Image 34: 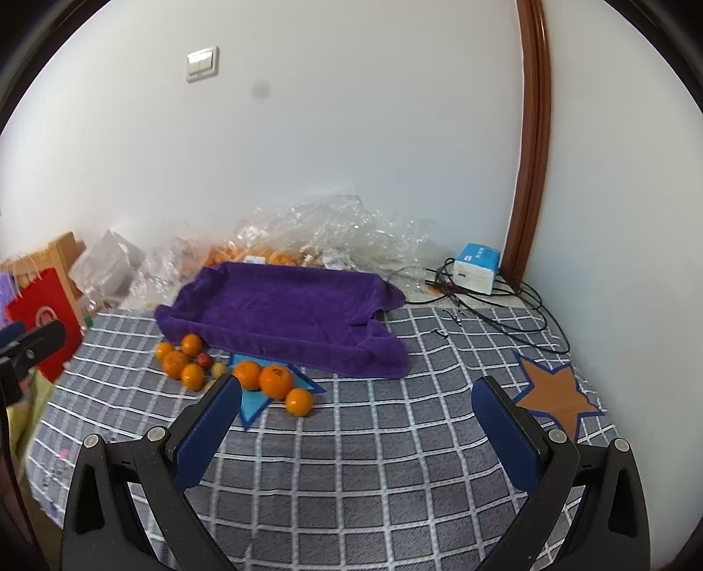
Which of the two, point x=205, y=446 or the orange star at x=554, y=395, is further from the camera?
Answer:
The orange star at x=554, y=395 is further away.
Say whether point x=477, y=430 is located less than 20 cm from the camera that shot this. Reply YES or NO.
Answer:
NO
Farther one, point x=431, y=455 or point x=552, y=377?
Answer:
Point x=552, y=377 is farther.
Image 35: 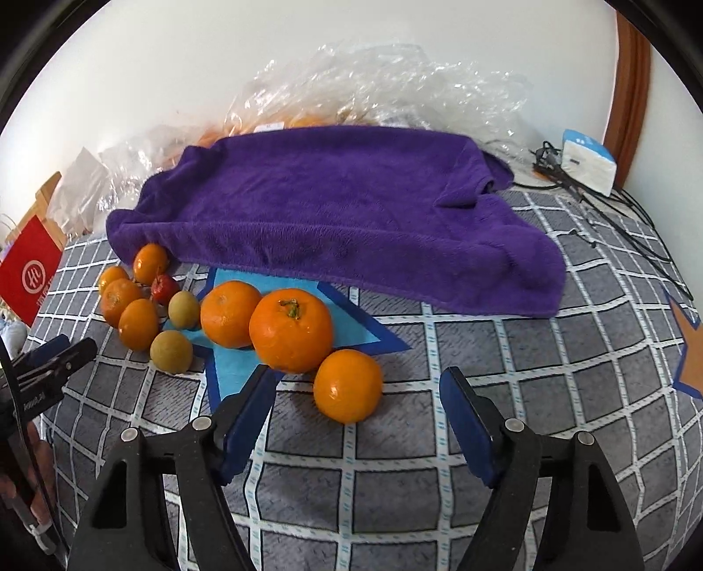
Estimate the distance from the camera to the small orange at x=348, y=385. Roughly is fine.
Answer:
I'd estimate 11 cm.
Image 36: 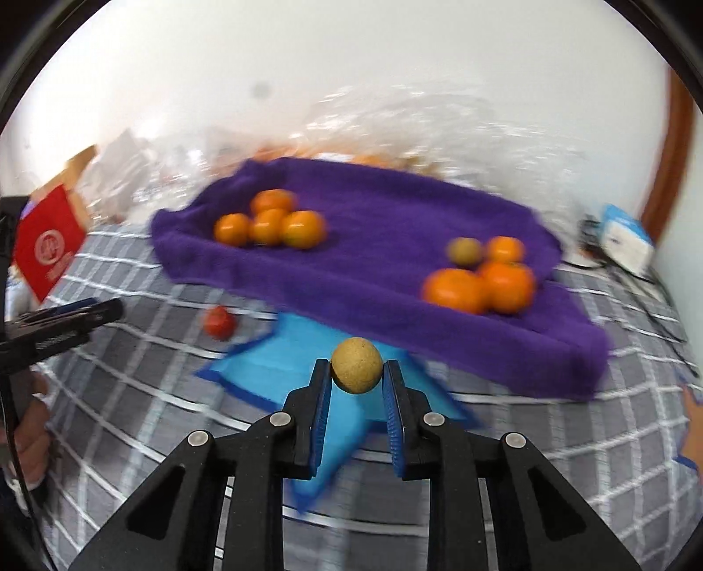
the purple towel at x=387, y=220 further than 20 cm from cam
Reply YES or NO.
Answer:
YES
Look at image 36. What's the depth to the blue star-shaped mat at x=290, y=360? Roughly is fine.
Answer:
16 cm, roughly.
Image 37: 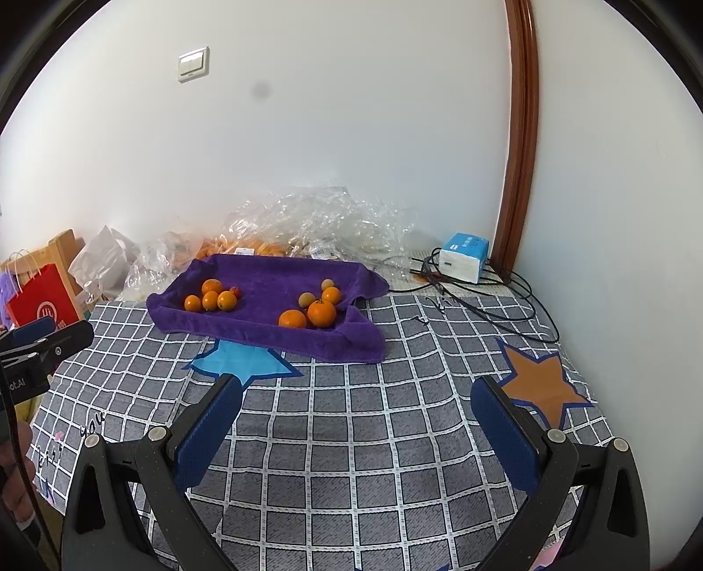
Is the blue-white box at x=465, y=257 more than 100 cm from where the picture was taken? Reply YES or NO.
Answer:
NO
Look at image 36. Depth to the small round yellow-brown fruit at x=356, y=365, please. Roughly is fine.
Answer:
Estimated at 11 cm.
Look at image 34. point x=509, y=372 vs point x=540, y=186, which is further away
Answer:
Point x=540, y=186 is deeper.
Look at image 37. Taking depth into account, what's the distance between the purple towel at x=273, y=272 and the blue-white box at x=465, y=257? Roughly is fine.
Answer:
I'd say 39 cm.
